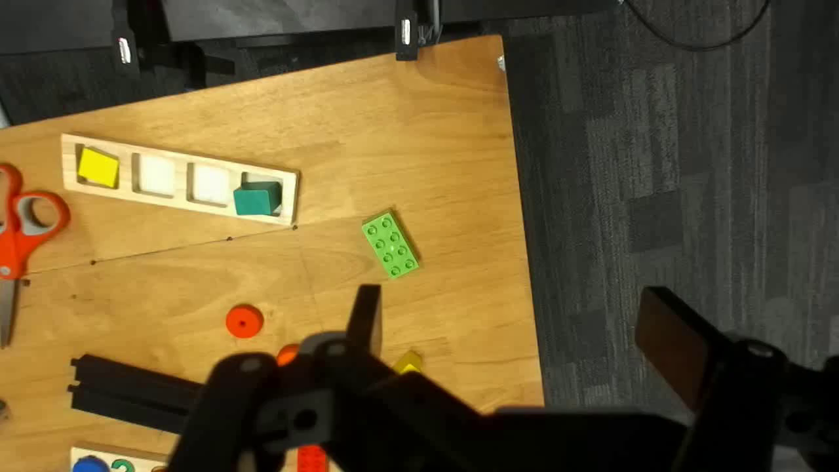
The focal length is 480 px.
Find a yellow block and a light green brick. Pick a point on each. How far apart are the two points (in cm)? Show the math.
Yellow block: at (98, 168), depth ~ 45.2 cm
Light green brick: at (390, 244), depth ~ 47.5 cm
Difference across the image ~ 28.2 cm
Depth difference = 47.5 - 45.2 = 2.3 cm
Straight-line distance = sqrt(difference across the image**2 + depth difference**2) = sqrt(28.2**2 + 2.3**2) = 28.3 cm
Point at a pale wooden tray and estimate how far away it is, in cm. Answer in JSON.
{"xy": [181, 177], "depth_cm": 46.3}
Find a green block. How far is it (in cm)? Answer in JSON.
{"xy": [257, 198], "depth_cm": 43.9}
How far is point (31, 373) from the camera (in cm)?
53.9
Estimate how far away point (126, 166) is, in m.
0.46
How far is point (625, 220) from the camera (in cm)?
132.1
